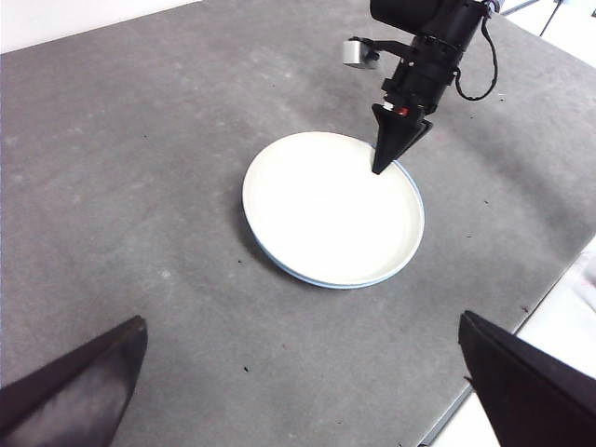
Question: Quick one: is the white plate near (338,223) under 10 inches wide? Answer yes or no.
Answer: yes

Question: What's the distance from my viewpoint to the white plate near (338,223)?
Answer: Around 19.6 inches.

